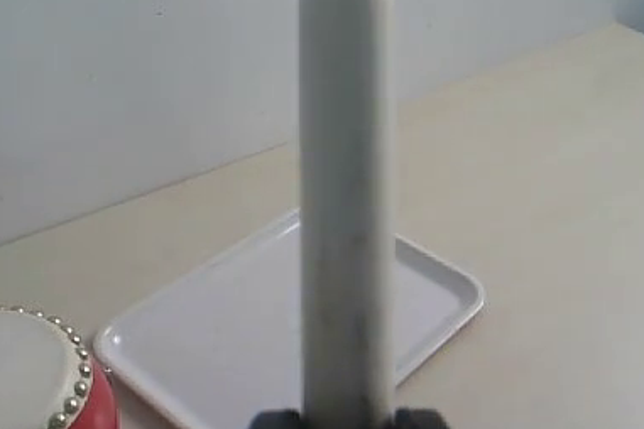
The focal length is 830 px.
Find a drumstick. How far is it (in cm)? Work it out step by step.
Position in the image: (347, 122)
Edges: (303, 287), (389, 287)
Size in the image = 389 - 303 = 86 px
Actual size ≈ 1.2 cm
Distance from the camera = focal length * actual size / size in the image = 830 * 1.2 / 86 = 11.6 cm
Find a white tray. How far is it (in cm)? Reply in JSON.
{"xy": [208, 350], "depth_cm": 60.9}
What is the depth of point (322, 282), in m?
0.110
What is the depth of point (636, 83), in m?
0.956
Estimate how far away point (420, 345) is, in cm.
61.7
